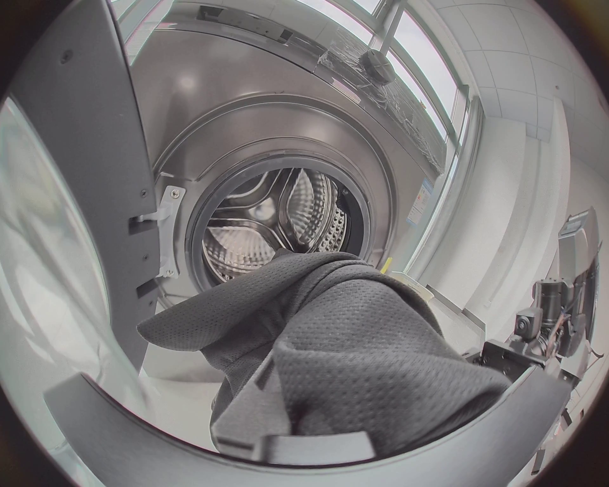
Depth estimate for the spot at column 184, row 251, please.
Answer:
approximately 7.7 inches
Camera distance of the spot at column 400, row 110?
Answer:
approximately 8.1 inches
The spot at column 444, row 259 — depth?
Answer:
approximately 65.9 inches
